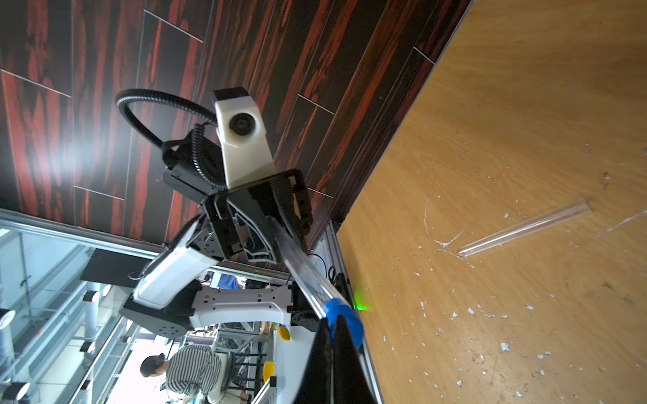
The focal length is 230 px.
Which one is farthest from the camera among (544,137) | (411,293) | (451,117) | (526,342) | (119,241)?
(119,241)

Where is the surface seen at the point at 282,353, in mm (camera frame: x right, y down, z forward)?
(-172, 542, 856)

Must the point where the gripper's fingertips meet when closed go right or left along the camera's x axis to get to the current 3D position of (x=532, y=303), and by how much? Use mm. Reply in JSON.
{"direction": "right", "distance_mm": 229}

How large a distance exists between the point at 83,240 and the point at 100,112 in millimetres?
422

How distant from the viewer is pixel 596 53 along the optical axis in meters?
0.269

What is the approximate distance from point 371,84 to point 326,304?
613mm

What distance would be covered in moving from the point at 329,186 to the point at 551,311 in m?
0.593

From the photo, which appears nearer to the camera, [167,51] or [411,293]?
[411,293]

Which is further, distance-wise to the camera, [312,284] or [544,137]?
[544,137]

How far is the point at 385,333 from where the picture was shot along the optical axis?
1.432ft

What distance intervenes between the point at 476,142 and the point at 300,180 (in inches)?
12.53

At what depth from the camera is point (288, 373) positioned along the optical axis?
74.9 cm

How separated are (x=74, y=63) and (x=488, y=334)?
0.921 metres

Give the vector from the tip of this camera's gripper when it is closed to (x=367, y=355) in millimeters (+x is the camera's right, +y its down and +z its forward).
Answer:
(81, 245, 367)

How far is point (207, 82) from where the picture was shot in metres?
0.562

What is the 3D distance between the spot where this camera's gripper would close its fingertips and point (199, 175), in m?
0.248

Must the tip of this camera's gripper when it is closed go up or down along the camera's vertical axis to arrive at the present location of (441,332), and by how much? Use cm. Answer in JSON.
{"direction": "down", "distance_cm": 13.4}

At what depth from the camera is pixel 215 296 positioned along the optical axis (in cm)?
46.0

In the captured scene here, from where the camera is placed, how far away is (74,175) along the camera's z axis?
638 millimetres

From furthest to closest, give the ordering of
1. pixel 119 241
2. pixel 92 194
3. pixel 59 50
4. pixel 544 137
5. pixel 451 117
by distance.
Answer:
pixel 119 241
pixel 92 194
pixel 59 50
pixel 451 117
pixel 544 137

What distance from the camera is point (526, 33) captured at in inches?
14.05

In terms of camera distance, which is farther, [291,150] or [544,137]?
[291,150]

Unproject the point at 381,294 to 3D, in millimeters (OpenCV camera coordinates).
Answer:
(115, 186, 478)

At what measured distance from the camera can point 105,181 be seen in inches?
25.92

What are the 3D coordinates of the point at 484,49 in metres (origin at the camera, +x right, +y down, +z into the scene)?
(0.292, -0.263, 0.423)

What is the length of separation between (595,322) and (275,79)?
0.662 m

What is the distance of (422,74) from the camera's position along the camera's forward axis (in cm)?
61.6
